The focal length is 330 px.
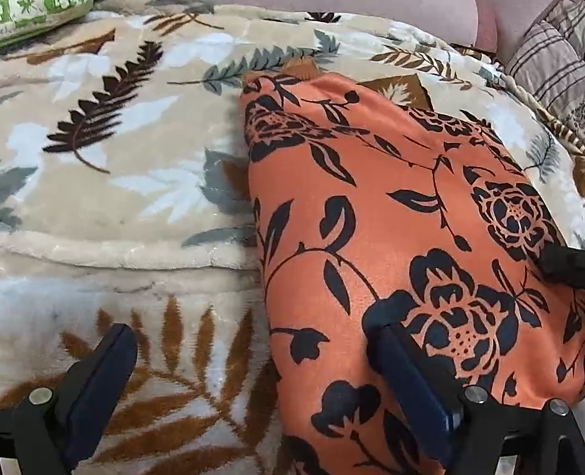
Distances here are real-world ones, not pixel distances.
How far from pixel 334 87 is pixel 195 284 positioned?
185 mm

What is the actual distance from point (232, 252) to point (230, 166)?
0.264 ft

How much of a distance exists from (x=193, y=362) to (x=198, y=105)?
21.8cm

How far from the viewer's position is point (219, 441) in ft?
0.40

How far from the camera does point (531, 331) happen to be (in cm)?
12.4

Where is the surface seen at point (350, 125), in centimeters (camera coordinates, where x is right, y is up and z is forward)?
(4.4, 8.2, 23.1)

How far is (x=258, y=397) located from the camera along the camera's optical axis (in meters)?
0.14

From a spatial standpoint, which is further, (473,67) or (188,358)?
(473,67)

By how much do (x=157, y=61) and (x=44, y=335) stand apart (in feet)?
0.98

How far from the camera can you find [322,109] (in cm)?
23.7

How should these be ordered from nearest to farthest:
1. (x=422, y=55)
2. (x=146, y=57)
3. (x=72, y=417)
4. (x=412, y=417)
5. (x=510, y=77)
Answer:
(x=72, y=417) → (x=412, y=417) → (x=146, y=57) → (x=422, y=55) → (x=510, y=77)

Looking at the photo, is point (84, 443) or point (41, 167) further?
point (41, 167)

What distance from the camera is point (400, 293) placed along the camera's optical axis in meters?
0.13

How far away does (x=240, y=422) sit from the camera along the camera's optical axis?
129 millimetres

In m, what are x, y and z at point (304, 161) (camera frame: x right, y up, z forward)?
(0.006, 0.038, 0.164)

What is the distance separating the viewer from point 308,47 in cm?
39.6

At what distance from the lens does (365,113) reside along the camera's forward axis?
0.24 meters

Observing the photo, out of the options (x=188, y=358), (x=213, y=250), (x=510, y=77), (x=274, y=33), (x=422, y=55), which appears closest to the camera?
(x=188, y=358)

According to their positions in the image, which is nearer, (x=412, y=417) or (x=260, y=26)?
(x=412, y=417)

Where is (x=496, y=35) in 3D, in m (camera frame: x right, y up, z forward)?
(0.479, 0.448, 0.539)

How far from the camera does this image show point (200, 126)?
0.25 meters

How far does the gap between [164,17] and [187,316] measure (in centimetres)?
42.2

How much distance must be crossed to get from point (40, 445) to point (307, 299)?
0.10 metres
